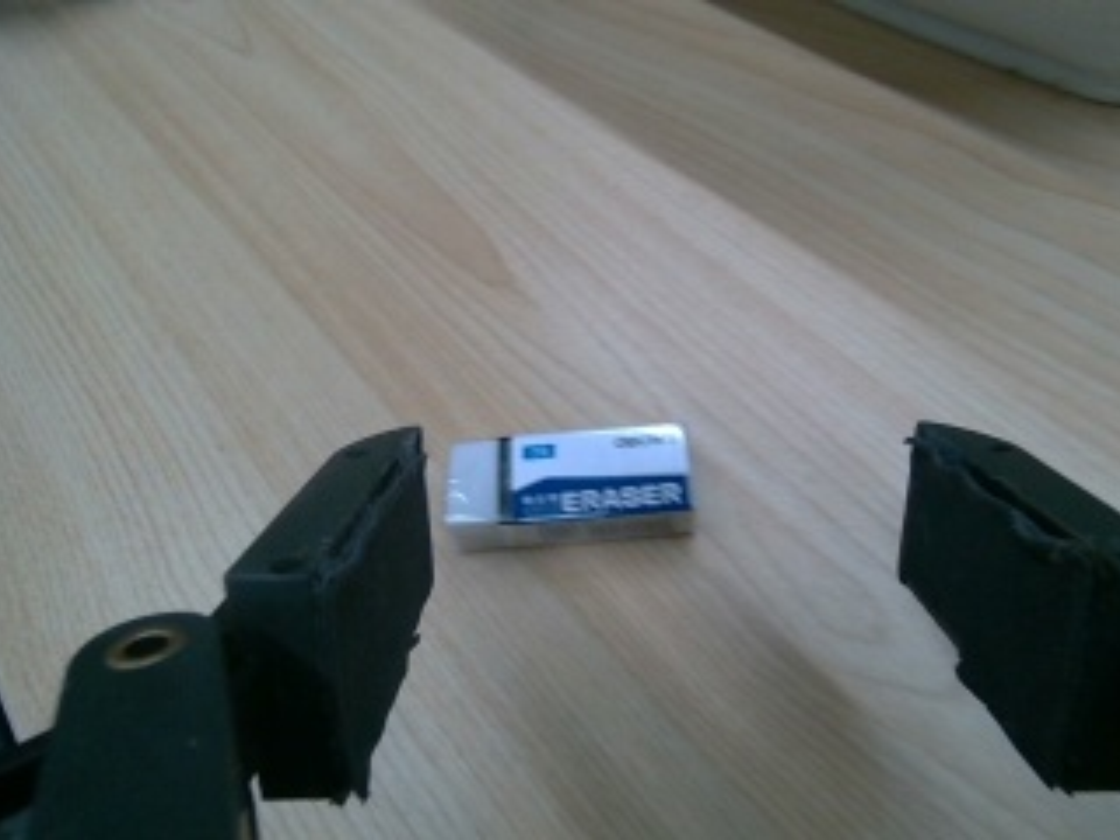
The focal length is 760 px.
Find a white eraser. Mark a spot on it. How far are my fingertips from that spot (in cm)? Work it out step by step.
Where the fingertips would meet: pixel (660, 463), depth ~ 11.2 cm
White eraser: pixel (593, 481), depth ~ 13.4 cm
Forward = object depth - fingertip depth = 13.4 - 11.2 = 2.2 cm
Right of the fingertips ~ -1.0 cm
Down from the fingertips ~ 0.4 cm
Distance = sqrt(forward**2 + right**2 + down**2) = sqrt(2.2**2 + (-1.0)**2 + 0.4**2) = 2.4 cm
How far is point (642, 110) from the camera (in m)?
0.207
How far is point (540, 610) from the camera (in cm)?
13.2
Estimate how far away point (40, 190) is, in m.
0.209
